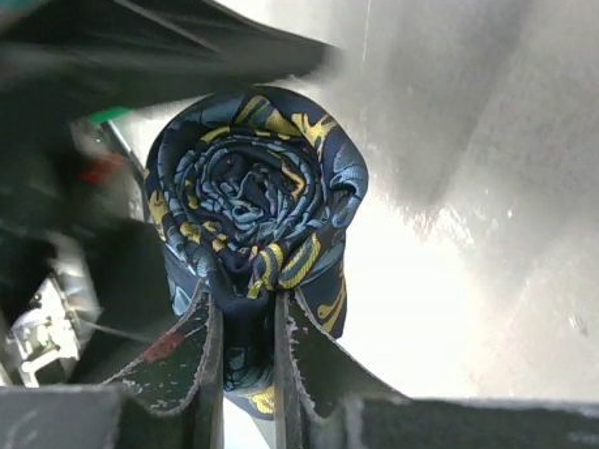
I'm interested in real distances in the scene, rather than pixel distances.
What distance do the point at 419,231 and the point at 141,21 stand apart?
0.128 meters

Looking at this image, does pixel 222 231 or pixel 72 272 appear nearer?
pixel 222 231

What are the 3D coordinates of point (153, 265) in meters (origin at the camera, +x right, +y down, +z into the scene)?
(-0.062, 0.017, 0.212)

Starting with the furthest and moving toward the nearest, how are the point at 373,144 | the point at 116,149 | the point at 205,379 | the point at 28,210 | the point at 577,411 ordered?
1. the point at 116,149
2. the point at 373,144
3. the point at 28,210
4. the point at 205,379
5. the point at 577,411

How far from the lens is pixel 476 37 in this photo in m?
0.155

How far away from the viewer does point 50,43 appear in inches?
5.34

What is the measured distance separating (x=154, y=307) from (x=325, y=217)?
0.312 feet

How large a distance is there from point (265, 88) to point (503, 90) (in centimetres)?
7.1

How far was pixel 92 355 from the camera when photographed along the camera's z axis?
0.183 m

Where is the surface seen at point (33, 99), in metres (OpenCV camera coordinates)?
(-0.063, -0.030, 0.117)

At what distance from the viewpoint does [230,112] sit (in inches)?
6.06

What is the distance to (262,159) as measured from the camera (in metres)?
0.148

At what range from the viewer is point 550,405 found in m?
0.036

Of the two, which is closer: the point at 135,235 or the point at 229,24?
the point at 229,24

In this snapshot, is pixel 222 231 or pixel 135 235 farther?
pixel 135 235

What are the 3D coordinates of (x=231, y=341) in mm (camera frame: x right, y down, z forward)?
(-13, 22, 97)

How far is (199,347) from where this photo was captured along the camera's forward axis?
0.093 metres

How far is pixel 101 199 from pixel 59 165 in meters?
0.027

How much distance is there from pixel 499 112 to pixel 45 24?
13.4cm

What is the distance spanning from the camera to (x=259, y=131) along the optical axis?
15.5cm

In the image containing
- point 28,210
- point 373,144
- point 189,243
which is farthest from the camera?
point 373,144

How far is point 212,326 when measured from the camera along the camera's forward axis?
10.5cm

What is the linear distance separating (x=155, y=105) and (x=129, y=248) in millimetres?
100
